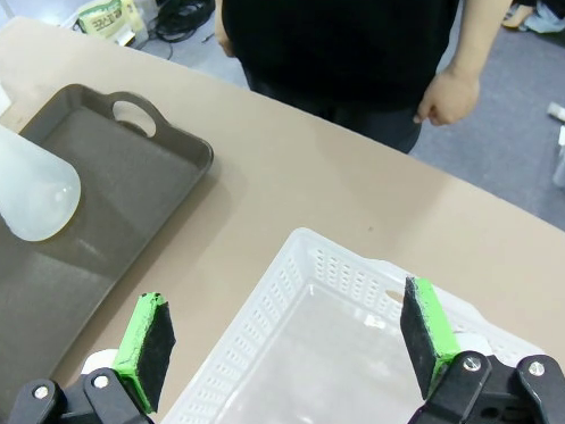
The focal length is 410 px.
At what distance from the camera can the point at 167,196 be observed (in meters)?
0.423

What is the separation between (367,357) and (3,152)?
1.236 ft

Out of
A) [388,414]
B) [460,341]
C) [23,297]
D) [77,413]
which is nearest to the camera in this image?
[77,413]

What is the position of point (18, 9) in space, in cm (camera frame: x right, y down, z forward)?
(-202.3, -153.8, 243.8)

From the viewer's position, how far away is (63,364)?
1.146ft

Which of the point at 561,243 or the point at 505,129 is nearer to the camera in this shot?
the point at 561,243

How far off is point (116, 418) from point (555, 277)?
39.2 cm

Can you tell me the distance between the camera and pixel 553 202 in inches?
50.41

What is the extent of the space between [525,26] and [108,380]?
226.6 centimetres

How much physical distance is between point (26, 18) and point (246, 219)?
722mm

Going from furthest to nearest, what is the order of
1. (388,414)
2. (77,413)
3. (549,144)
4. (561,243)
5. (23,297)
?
(549,144) → (23,297) → (561,243) → (388,414) → (77,413)

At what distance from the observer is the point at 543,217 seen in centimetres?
126.2

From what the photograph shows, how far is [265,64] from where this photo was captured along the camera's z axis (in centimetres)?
57.2

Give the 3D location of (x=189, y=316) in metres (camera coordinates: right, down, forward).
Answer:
(-0.085, 0.096, 0.364)

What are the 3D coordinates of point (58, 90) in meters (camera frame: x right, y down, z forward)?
(-0.340, -0.183, 0.545)

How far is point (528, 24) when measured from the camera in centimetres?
165.5

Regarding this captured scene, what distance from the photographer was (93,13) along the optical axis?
1.632 m

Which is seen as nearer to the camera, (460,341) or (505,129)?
(460,341)

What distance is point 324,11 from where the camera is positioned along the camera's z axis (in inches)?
17.68

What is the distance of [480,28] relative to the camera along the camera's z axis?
446 millimetres

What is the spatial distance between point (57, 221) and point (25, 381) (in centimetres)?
17.5

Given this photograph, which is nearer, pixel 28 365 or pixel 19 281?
pixel 28 365

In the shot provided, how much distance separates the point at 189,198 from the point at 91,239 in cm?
11.6
